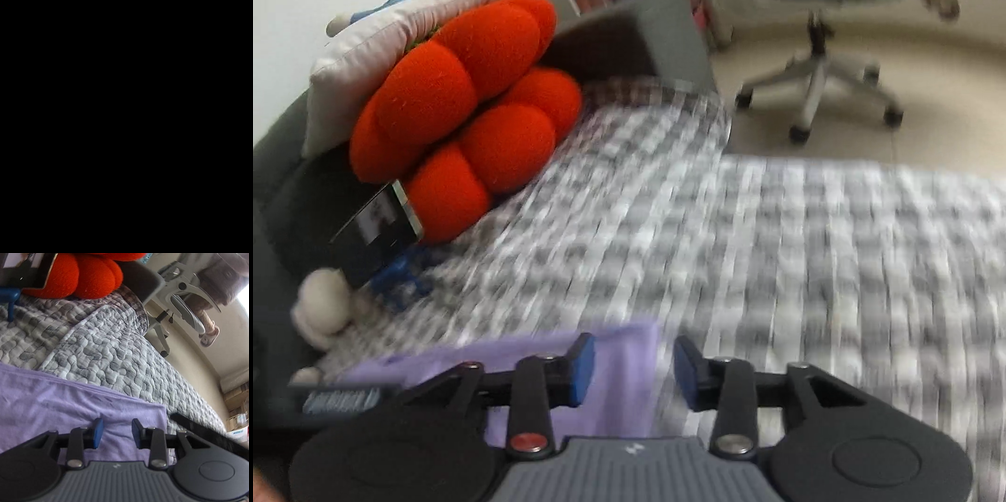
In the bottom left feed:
Quick one: the grey checked quilt @ (110, 352) or the lilac garment @ (41, 402), which is farther out from the camera? Return JSON.
=> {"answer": "grey checked quilt"}
What is the depth value of the spot at (227, 338)? Answer in cm. Return JSON.
=> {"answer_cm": 162.6}
Say which is nearer to the lens: the spot at (95, 386) or the spot at (151, 376). Return JSON.
=> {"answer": "spot at (95, 386)"}
Find the depth of the spot at (68, 316). Answer in cm. Return JSON.
=> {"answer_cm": 24.0}
How far does the spot at (194, 418) lie from the point of view of this shot? Answer in cm. Return JSON.
=> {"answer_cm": 30.5}
How much extra distance from the camera does the spot at (229, 376) have compared with the spot at (40, 284)? Answer in cm. Return JSON.
=> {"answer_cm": 173.5}
I want to know how far the grey checked quilt @ (110, 352) is from the spot at (151, 376). Answer in cm. Return JSON.
=> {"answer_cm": 8.9}
